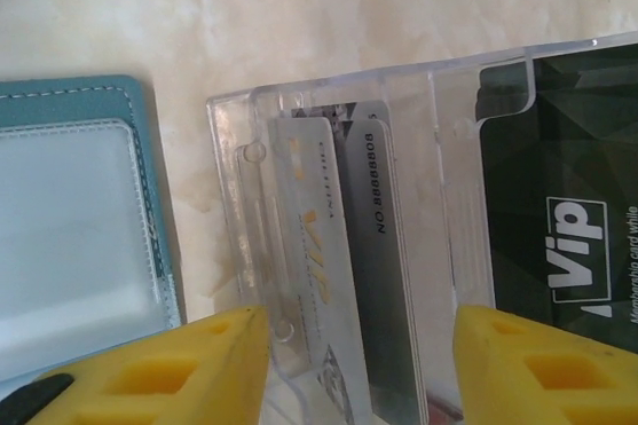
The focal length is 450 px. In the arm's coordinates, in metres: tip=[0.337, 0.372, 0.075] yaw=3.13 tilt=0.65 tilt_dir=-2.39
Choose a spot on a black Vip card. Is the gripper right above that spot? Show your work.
Black Vip card: at (600, 222)
Going straight down, the gripper lands at: (323, 299)
Error right in the image ≈ 0.056 m
Error up in the image ≈ 0.020 m
Image right, in the arm's axes = (cos(yaw), sin(yaw)) = (cos(3.13), sin(3.13)) = (-1.000, 0.012)
Image up, in the arm's axes = (-sin(yaw), cos(yaw)) = (-0.012, -1.000)
Move = error right * image right + error up * image up = 0.056 * (-1.000, 0.012) + 0.020 * (-0.012, -1.000) = (-0.056, -0.019) m
New position = tip + move = (0.337, 0.372) + (-0.056, -0.019) = (0.281, 0.353) m
Distance to move = sqrt((-0.056)^2 + (-0.019)^2) = 0.059 m
Lined up (within 0.02 m)? 0.059 >= 0.02, so no
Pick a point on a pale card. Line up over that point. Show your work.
Pale card: at (308, 244)
Going straight down, the gripper lands at: (323, 299)
Error right in the image ≈ 0.000 m
Error up in the image ≈ 0.012 m
Image right, in the arm's axes = (cos(yaw), sin(yaw)) = (cos(3.13), sin(3.13)) = (-1.000, 0.012)
Image up, in the arm's axes = (-sin(yaw), cos(yaw)) = (-0.012, -1.000)
Move = error right * image right + error up * image up = 0.000 * (-1.000, 0.012) + 0.012 * (-0.012, -1.000) = (0.000, -0.012) m
New position = tip + move = (0.337, 0.372) + (0.000, -0.012) = (0.337, 0.360) m
Distance to move = sqrt(0.000^2 + (-0.012)^2) = 0.012 m
Already lined up (within 0.02 m)? 0.012 < 0.02, so yes
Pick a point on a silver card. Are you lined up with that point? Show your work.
Silver card: at (377, 257)
Going straight down, the gripper lands at: (323, 299)
Error right in the image ≈ 0.011 m
Error up in the image ≈ 0.011 m
Image right, in the arm's axes = (cos(yaw), sin(yaw)) = (cos(3.13), sin(3.13)) = (-1.000, 0.012)
Image up, in the arm's axes = (-sin(yaw), cos(yaw)) = (-0.012, -1.000)
Move = error right * image right + error up * image up = 0.011 * (-1.000, 0.012) + 0.011 * (-0.012, -1.000) = (-0.011, -0.011) m
New position = tip + move = (0.337, 0.372) + (-0.011, -0.011) = (0.326, 0.361) m
Distance to move = sqrt((-0.011)^2 + (-0.011)^2) = 0.016 m
Lined up (within 0.02 m)? 0.016 < 0.02, so yes
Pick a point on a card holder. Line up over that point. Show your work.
Card holder: at (73, 222)
Going straight down, the gripper lands at: (323, 299)
Error right in the image ≈ -0.054 m
Error up in the image ≈ 0.018 m
Image right, in the arm's axes = (cos(yaw), sin(yaw)) = (cos(3.13), sin(3.13)) = (-1.000, 0.012)
Image up, in the arm's axes = (-sin(yaw), cos(yaw)) = (-0.012, -1.000)
Move = error right * image right + error up * image up = -0.054 * (-1.000, 0.012) + 0.018 * (-0.012, -1.000) = (0.054, -0.019) m
New position = tip + move = (0.337, 0.372) + (0.054, -0.019) = (0.391, 0.353) m
Distance to move = sqrt(0.054^2 + (-0.019)^2) = 0.057 m
Already lined up (within 0.02 m)? 0.057 >= 0.02, so no
